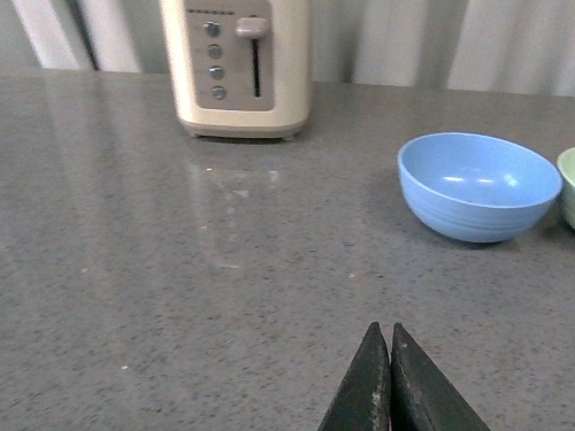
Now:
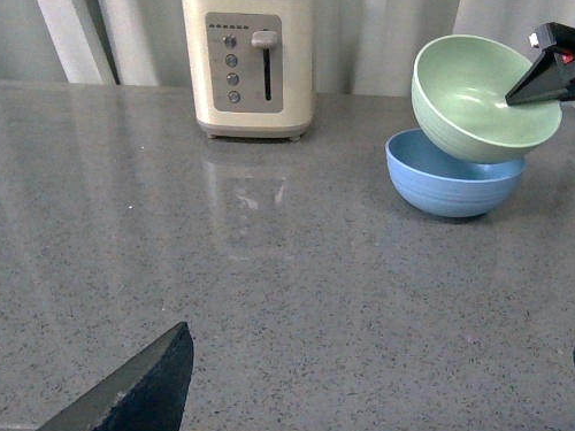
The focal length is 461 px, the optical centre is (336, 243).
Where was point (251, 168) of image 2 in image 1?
[237, 175]
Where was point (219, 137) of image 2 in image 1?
[202, 136]
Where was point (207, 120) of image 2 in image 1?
[189, 117]
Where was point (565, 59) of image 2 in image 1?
moved
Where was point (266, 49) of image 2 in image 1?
[254, 40]
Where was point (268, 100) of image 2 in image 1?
[257, 97]
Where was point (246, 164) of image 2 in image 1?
[232, 170]
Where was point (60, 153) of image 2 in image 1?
[22, 155]
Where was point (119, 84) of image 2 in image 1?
[96, 70]
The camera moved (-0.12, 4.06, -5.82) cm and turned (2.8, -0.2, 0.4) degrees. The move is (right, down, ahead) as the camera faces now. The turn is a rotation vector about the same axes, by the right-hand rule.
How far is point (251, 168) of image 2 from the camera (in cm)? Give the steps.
Match in image 1: (237, 175)
Lens distortion: small
Corrected for the turn = (237, 175) rotated by (-2.8, 0.2, -0.4) degrees = (239, 199)
Shift in y = 199 - 168 = 31 px
Pixels from centre = 199 - 243 = -44 px
Depth = (focal length × move down - pixels from centre × move ahead) / shift = (461 × 4.06 - (-44) × (-5.82)) / 31 = (1871.66 - 256.08) / 31 = 1615.58 / 31 = 52.1 cm
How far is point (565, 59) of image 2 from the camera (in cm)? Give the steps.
Match in image 1: it moved, so can't triangulate
Depth ≈ 39.4 cm
